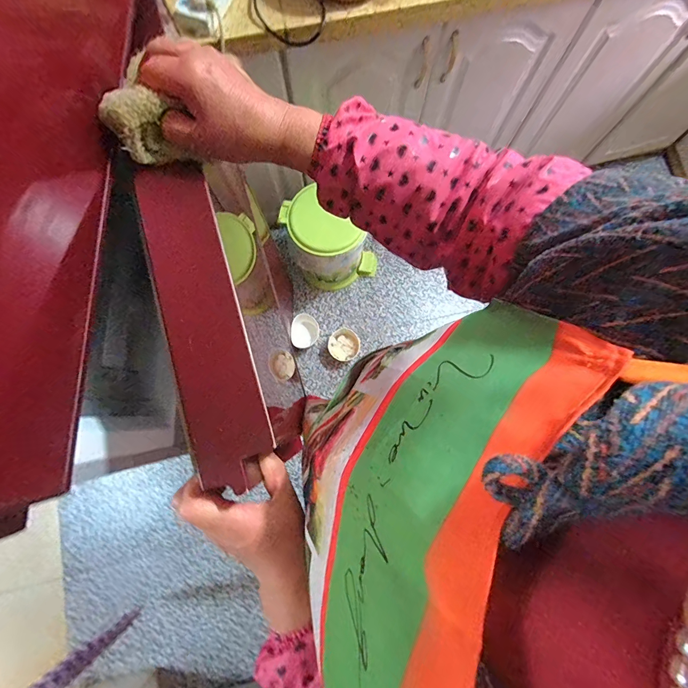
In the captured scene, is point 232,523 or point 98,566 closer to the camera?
point 232,523

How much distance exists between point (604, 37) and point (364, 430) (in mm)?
1327

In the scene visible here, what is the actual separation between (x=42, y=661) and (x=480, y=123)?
256.5 cm

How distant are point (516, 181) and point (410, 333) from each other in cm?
117.4

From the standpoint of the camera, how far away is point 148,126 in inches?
11.81

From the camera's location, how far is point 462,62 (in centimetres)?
88.0

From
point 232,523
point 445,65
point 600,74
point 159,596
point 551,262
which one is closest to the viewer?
point 551,262

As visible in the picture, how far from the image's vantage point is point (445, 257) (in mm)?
340

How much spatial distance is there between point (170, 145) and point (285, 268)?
1.114 m

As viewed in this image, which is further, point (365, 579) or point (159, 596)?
point (159, 596)

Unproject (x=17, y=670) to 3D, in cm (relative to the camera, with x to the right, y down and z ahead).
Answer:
(-126.0, 126.2, 135.6)

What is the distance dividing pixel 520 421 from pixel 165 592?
5.305 ft

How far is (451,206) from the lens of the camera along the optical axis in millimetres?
311

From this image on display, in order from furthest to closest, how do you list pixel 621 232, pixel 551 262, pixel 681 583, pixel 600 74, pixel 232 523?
pixel 600 74
pixel 232 523
pixel 551 262
pixel 621 232
pixel 681 583

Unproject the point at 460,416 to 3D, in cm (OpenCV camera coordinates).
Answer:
(6.1, 3.8, 18.4)

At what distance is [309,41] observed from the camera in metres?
0.711

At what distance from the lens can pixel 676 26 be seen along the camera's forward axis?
969 millimetres

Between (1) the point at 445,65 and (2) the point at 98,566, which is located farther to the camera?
(2) the point at 98,566

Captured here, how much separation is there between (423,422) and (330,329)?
1260mm

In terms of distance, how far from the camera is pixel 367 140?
300mm

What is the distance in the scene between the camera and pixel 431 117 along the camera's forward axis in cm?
103.6

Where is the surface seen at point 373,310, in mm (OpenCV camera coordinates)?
(123, -141, 1459)

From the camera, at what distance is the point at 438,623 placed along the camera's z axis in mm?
148
